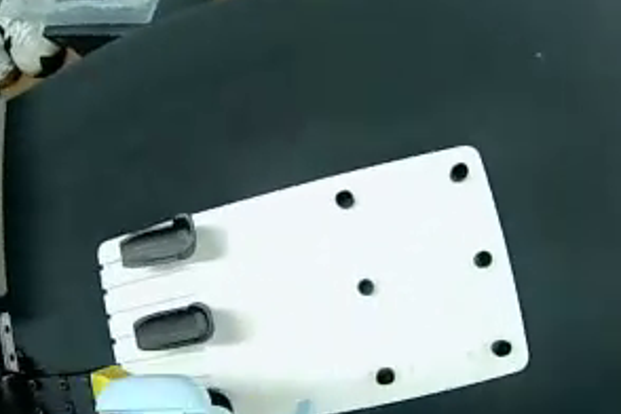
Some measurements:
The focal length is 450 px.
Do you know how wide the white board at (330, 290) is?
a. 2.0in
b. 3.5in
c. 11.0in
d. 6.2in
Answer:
d
